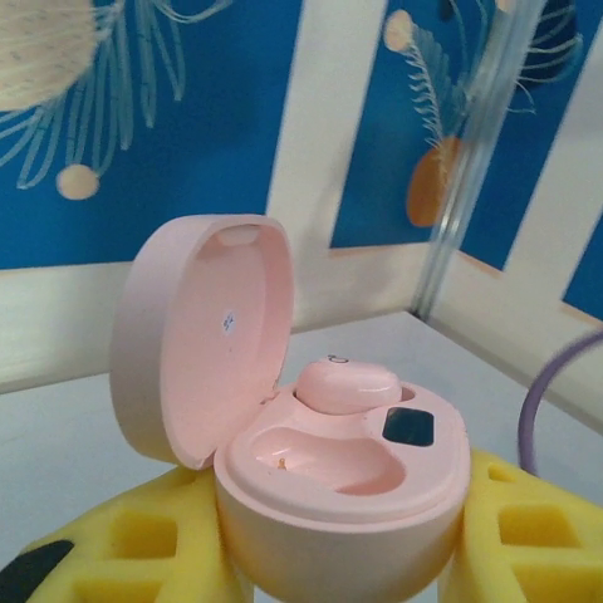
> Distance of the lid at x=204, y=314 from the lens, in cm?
8.2 cm.
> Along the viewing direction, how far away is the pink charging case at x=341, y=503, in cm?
6.2 cm.
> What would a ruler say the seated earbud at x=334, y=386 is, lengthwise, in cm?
2.0 cm.
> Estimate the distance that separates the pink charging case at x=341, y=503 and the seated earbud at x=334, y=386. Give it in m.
0.032 m.
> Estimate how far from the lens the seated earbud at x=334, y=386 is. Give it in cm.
9.3 cm.
